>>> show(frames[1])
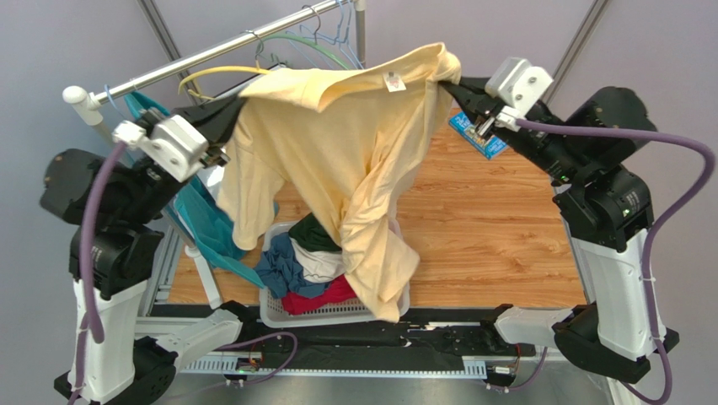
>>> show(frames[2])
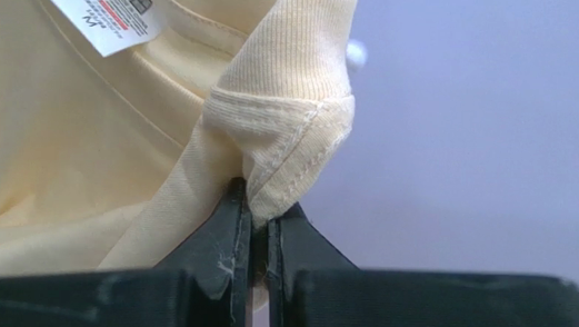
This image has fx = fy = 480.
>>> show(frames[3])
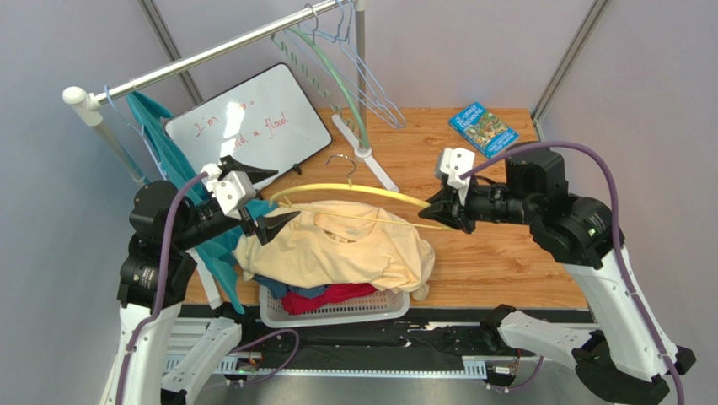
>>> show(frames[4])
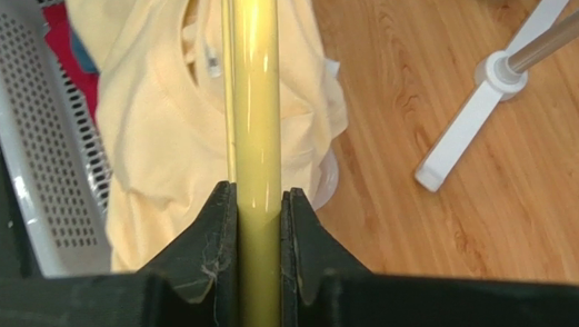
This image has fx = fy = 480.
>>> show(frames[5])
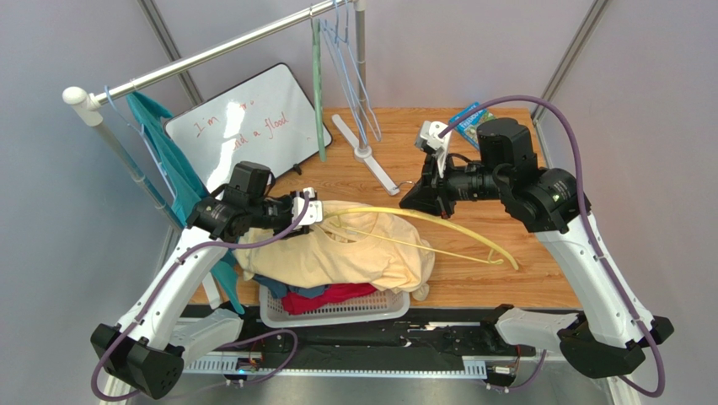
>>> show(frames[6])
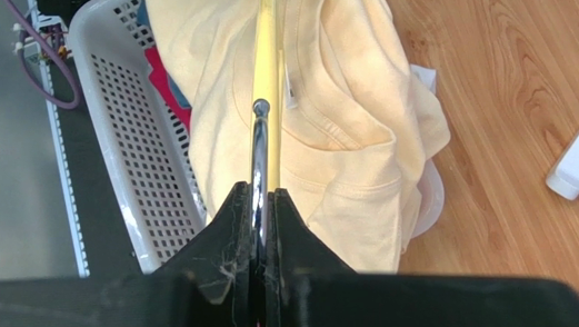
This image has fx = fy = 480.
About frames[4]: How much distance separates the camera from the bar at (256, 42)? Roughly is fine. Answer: about 11cm
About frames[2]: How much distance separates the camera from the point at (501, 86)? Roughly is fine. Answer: about 62cm
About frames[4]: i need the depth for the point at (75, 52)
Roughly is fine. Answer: about 45cm
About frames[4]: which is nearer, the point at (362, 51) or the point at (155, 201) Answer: the point at (155, 201)
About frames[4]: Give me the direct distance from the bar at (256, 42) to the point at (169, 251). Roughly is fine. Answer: about 5cm
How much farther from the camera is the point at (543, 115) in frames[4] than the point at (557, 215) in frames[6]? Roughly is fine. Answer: 13cm
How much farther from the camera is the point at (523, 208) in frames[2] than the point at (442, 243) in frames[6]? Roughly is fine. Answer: 13cm
